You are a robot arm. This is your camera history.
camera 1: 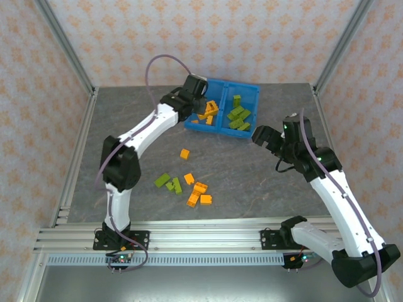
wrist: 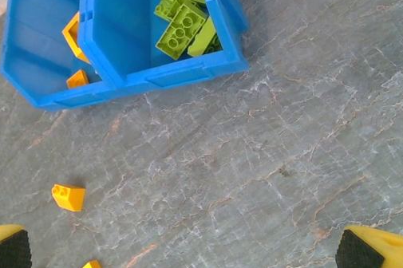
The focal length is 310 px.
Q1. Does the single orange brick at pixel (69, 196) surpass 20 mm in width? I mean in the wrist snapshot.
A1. yep

